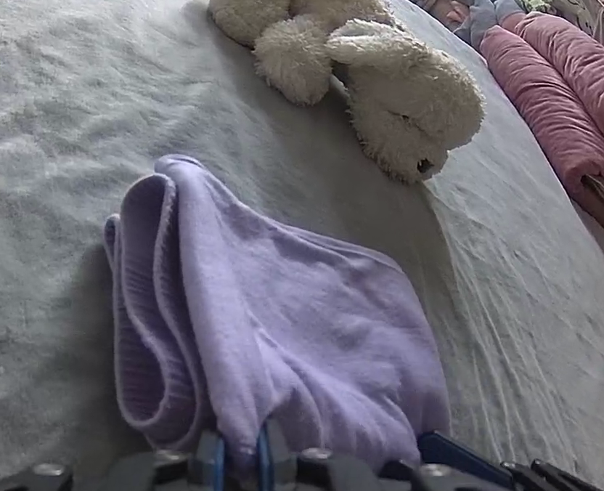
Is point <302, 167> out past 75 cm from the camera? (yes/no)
no

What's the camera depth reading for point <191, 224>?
Looking through the camera, point <191, 224> is about 20.2 cm away.

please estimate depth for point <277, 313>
In camera coordinates, point <277, 313> has a depth of 22.2 cm.

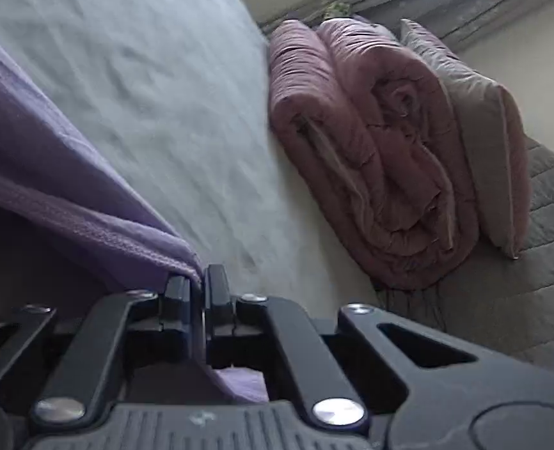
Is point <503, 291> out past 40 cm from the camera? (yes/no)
yes

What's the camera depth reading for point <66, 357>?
Looking through the camera, point <66, 357> is about 7.1 cm away.

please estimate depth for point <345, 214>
In camera coordinates, point <345, 214> has a depth of 86.0 cm.

